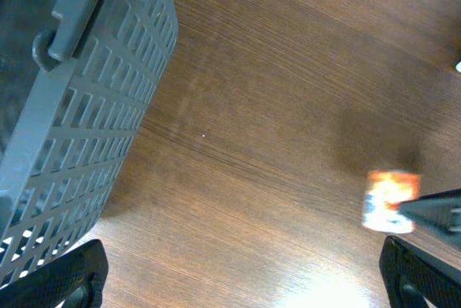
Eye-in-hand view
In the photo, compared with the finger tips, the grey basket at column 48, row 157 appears higher.
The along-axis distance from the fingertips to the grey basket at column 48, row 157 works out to 0.103 metres.
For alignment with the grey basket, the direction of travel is left.
